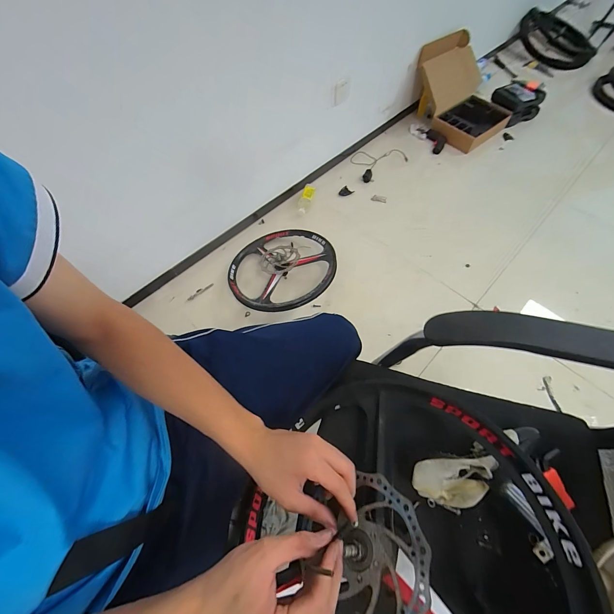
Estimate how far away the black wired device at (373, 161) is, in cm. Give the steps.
Edges: (360, 179), (406, 155)
Actual size ~ 27.1 cm
Size in pixels = sqrt((406 - 360)**2 + (179 - 155)**2) = 52 px
Focal length ~ 290 px
Depth = focal length * actual size / size in pixels = 290 * 27.1 / 52 = 151.1 cm
